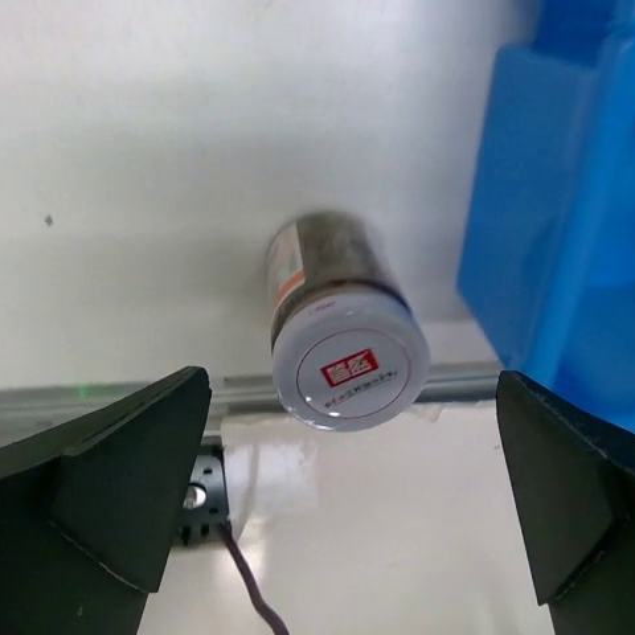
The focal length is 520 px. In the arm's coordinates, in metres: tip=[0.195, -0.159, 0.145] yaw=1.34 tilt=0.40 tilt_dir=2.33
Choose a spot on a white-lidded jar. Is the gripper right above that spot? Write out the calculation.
White-lidded jar: pixel (349, 349)
Where the gripper would land: (327, 308)
Error right in the image ≈ 0.007 m
Error up in the image ≈ -0.016 m
Image right, in the arm's axes = (cos(yaw), sin(yaw)) = (cos(1.34), sin(1.34)) = (0.229, 0.973)
Image up, in the arm's axes = (-sin(yaw), cos(yaw)) = (-0.973, 0.229)
Move = error right * image right + error up * image up = 0.007 * (0.229, 0.973) + (-0.016) * (-0.973, 0.229) = (0.017, 0.003) m
New position = tip + move = (0.195, -0.159) + (0.017, 0.003) = (0.212, -0.156) m
Distance to move = sqrt(0.017^2 + 0.003^2) = 0.017 m
Lined up (within 0.02 m)? 0.017 < 0.02, so yes
